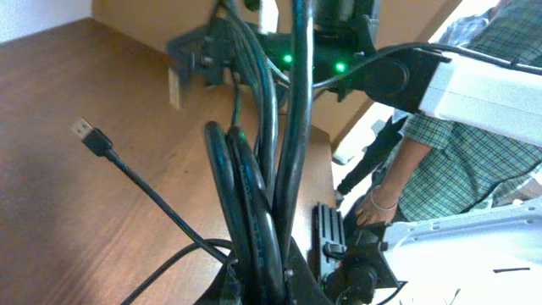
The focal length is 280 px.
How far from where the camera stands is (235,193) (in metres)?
0.077

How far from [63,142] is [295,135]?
0.531 meters

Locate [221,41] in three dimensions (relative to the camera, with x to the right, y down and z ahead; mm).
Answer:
(-52, -115, 282)

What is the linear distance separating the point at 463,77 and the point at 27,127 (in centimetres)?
62.2

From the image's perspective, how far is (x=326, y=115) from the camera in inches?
34.23

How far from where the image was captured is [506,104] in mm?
243

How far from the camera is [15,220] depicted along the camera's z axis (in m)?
0.356

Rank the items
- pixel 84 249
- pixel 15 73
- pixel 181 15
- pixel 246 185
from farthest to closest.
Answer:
pixel 181 15
pixel 15 73
pixel 84 249
pixel 246 185

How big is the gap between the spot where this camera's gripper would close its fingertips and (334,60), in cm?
24.2

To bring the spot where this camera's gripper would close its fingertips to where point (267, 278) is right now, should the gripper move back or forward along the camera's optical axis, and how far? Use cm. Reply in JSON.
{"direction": "back", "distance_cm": 2.7}

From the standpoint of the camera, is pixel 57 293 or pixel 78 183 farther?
pixel 78 183

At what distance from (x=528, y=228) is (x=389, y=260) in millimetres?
149

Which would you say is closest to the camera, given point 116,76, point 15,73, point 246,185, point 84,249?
point 246,185

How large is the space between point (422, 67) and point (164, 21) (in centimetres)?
74.5

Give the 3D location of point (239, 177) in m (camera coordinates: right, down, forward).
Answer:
(-0.009, 0.007, 0.078)

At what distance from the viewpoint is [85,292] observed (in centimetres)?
33.4

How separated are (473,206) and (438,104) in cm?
58.1

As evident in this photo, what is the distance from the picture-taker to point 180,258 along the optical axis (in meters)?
0.412

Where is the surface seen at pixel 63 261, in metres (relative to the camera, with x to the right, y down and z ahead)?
(-0.265, 0.138, 0.348)

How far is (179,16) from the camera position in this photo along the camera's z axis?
76.5cm

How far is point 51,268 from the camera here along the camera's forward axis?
0.337 metres

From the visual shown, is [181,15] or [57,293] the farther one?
[181,15]

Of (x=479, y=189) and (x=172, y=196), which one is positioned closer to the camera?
(x=172, y=196)

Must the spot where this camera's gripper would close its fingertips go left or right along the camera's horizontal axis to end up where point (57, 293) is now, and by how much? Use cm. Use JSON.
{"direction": "left", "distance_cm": 25.3}

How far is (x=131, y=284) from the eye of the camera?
36.2 centimetres

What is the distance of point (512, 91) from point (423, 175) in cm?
51.8

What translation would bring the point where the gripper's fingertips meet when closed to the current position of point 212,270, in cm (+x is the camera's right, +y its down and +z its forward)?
(-8.9, 14.7, 32.7)
